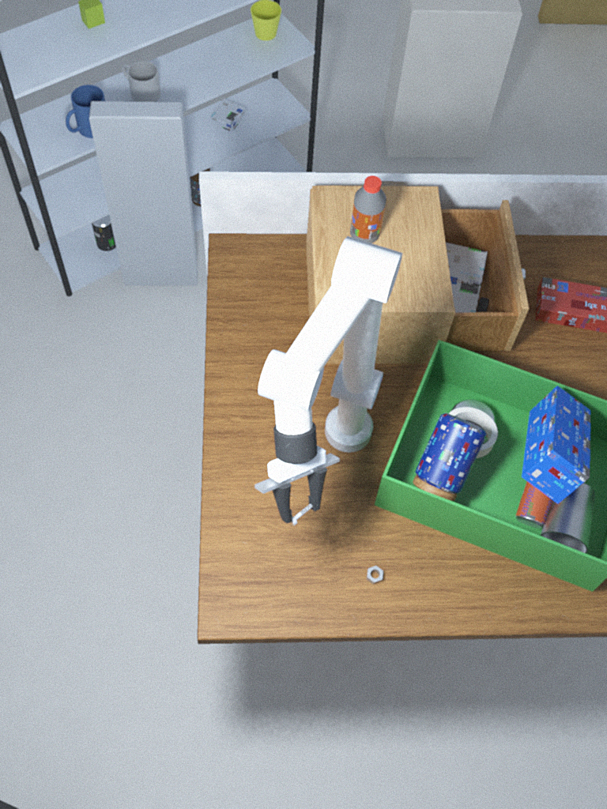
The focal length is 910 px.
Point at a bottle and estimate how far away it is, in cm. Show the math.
Pixel: (368, 210)
Edge pixels: (353, 206), (383, 211)
Size in the image = sqrt((383 - 353)**2 + (211 - 206)**2) = 30 px
Physical size ~ 5.4 cm
Distance from the camera = focal length * physical size / size in the image = 910 * 5.4 / 30 = 163.8 cm
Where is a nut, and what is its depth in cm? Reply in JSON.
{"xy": [376, 570], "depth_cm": 155.5}
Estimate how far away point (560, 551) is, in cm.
148.4
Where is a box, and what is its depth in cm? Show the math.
Pixel: (557, 445)
Edge pixels: (526, 441), (588, 448)
Size in the image = sqrt((588 - 526)**2 + (448 - 441)**2) = 62 px
Physical size ~ 10.1 cm
Distance from the camera = focal length * physical size / size in the image = 910 * 10.1 / 62 = 148.2 cm
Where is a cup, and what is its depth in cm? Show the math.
Pixel: (571, 519)
Edge pixels: (553, 506), (591, 521)
Size in the image = sqrt((591 - 553)**2 + (521 - 506)**2) = 41 px
Physical size ~ 6.5 cm
Distance from the camera = focal length * physical size / size in the image = 910 * 6.5 / 41 = 144.3 cm
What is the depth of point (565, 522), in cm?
151.7
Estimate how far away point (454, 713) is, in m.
2.179
